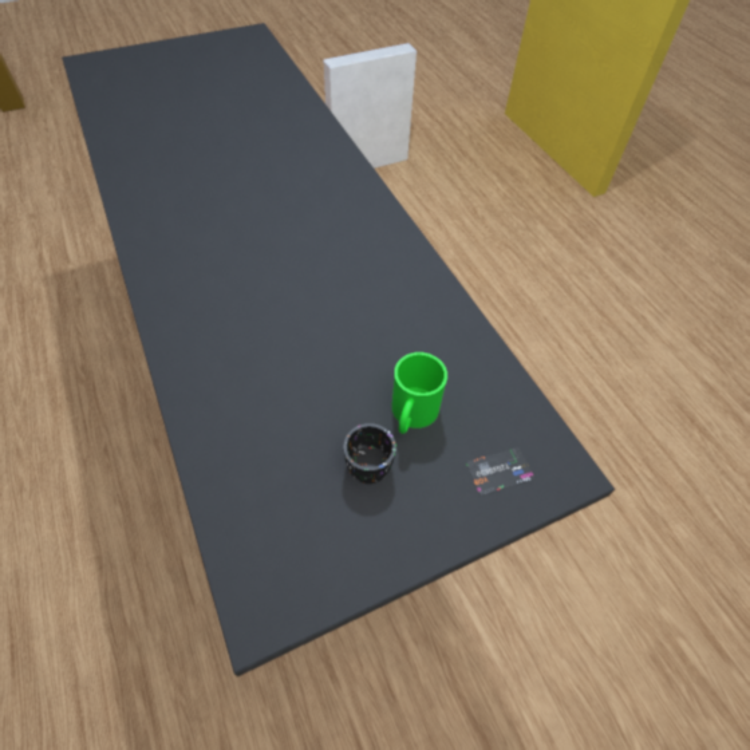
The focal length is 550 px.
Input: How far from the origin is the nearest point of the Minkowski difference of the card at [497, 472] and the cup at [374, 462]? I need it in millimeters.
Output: Approximately 110 millimeters
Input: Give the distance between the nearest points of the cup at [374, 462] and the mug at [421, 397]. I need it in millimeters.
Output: Approximately 18 millimeters
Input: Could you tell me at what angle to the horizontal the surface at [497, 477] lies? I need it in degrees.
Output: Approximately 0°
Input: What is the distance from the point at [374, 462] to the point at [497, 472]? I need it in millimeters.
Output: Approximately 179 millimeters
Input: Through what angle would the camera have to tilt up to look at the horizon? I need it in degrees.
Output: Approximately 55°
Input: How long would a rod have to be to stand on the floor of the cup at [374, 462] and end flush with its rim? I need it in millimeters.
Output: Approximately 53 millimeters
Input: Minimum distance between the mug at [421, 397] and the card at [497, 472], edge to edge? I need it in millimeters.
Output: Approximately 80 millimeters
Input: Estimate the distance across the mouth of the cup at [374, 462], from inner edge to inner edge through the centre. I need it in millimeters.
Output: Approximately 63 millimeters
